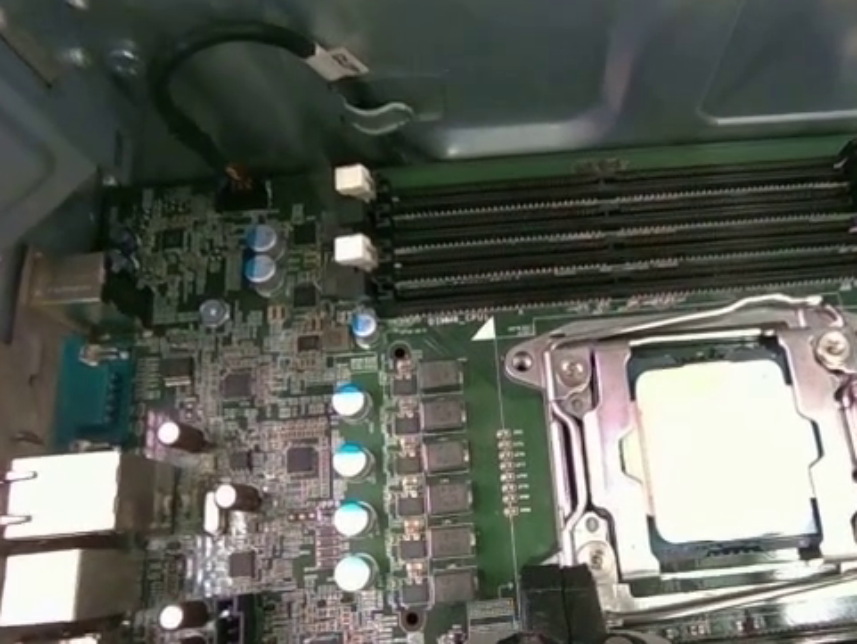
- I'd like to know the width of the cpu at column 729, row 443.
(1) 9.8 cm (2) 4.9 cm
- 2
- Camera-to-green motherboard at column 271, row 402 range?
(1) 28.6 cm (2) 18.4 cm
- 2
